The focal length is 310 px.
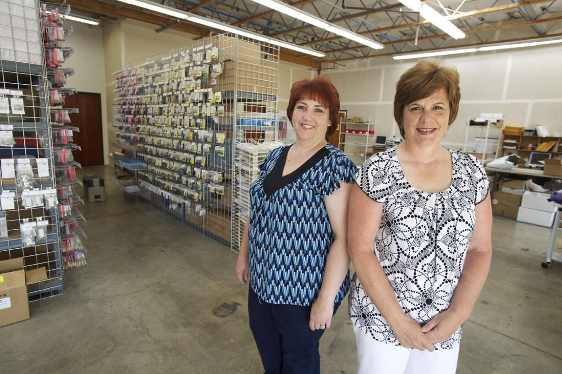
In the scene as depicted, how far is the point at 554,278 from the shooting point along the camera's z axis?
3521mm

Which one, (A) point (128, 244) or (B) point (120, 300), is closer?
(B) point (120, 300)

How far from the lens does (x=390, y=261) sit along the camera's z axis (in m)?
1.07

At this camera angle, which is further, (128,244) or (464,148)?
(464,148)

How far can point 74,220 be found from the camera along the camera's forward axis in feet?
9.36

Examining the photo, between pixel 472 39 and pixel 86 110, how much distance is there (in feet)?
39.2

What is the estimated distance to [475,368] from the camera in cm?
209

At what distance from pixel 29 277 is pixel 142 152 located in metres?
3.35

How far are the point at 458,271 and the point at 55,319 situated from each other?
2.81m

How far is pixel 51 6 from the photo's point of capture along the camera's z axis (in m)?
2.61

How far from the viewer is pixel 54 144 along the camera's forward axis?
2.73 metres

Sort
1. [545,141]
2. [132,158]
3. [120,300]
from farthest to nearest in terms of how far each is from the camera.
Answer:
[545,141] > [132,158] > [120,300]

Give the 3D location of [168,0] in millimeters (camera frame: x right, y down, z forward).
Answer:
(-2662, -4426, 7273)

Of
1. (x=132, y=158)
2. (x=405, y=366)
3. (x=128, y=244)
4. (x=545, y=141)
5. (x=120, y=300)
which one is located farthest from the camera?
(x=545, y=141)

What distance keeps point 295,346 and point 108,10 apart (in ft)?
29.2

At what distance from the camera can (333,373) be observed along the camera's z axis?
1.98m

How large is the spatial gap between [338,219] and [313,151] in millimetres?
315

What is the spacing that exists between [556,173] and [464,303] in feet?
20.4

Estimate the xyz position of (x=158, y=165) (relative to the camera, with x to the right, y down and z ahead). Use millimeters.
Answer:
(-1966, -349, 4910)

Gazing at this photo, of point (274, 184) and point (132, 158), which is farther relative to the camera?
point (132, 158)

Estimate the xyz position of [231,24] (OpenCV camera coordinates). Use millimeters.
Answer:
(-1434, -4743, 8914)

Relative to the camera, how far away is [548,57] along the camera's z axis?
7848 millimetres

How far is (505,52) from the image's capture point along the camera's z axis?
8.48m
